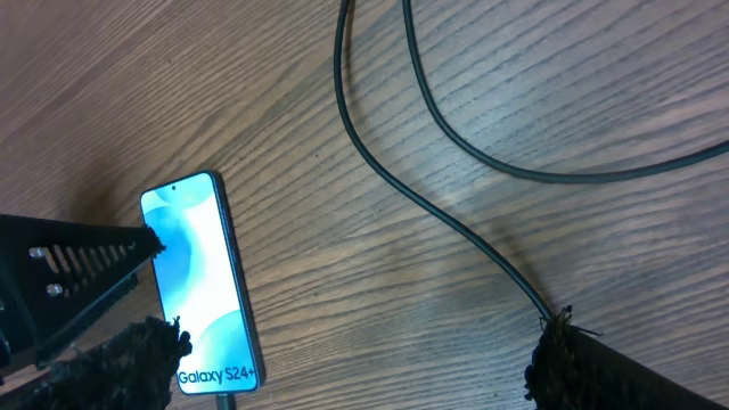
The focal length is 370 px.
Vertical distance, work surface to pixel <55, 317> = 10 cm.
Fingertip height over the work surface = 13 cm.
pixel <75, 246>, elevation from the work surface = 8 cm.
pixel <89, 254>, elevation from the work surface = 7 cm.
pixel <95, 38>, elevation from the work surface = 0 cm.
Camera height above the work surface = 22 cm.
